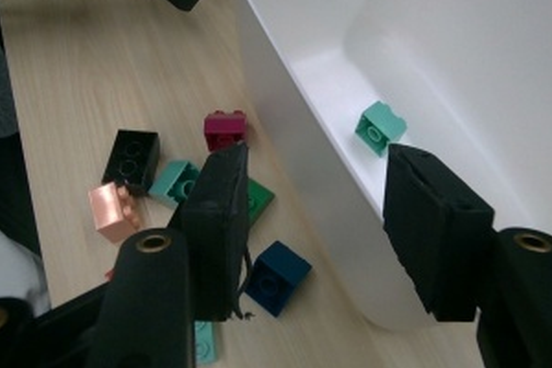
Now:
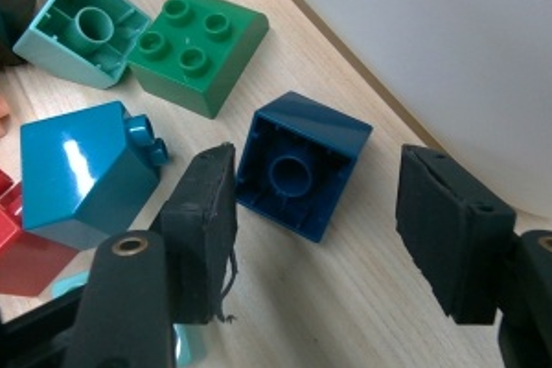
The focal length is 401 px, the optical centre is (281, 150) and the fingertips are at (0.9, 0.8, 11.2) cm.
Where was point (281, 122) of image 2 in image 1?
[267, 262]
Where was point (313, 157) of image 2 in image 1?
[279, 279]
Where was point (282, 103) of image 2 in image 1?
[271, 250]
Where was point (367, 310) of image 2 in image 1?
[293, 354]
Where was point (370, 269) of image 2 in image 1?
[299, 333]
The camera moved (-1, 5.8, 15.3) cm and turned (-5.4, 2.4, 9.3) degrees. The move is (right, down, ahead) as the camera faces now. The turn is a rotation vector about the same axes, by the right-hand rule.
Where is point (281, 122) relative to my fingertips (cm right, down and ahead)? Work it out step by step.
Same point in image 1: (267, 262)
Lens distortion: small
With the camera's turn undone = (267, 262) rotated by (5.4, -2.4, -9.3) degrees = (266, 225)
Shift in y = 225 - 122 = 103 px
Pixels from centre = 225 - 150 = 75 px
Depth = (focal length * move down - pixels from centre * move ahead) / shift = (401 * 5.8 - 75 * 15.3) / 103 = (2325.8 - 1147.5) / 103 = 1178.3 / 103 = 11.4 cm
Right of the camera = (x - centre x) * depth / focal length = (281 - 281) * 11.4 / 401 = 0.0 cm
Down from the camera = (y - centre y) * depth / focal length = (122 - 150) * 11.4 / 401 = -0.8 cm
Offset = (right, down, depth) - fingertips = (0.0, -0.8, 11.4) - (0.9, 0.8, 11.2) = (-0.9, -1.6, 0.2) cm
If I closed now, would that point be between the fingertips? maybe
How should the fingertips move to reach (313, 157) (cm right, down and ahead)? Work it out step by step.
Same point in image 1: (279, 279)
Lens distortion: small
With the camera's turn undone = (279, 279) rotated by (5.4, -2.4, -9.3) degrees = (280, 239)
Shift in y = 239 - 157 = 82 px
Pixels from centre = 239 - 150 = 89 px
Depth = (focal length * move down - pixels from centre * move ahead) / shift = (401 * 5.8 - 89 * 15.3) / 82 = (2325.8 - 1361.7) / 82 = 964.1 / 82 = 11.8 cm
Right of the camera = (x - centre x) * depth / focal length = (313 - 281) * 11.8 / 401 = 0.9 cm
Down from the camera = (y - centre y) * depth / focal length = (157 - 150) * 11.8 / 401 = 0.2 cm
Offset = (right, down, depth) - fingertips = (0.9, 0.2, 11.8) - (0.9, 0.8, 11.2) = (0.0, -0.6, 0.6) cm
If I closed now, would that point be between the fingertips? maybe
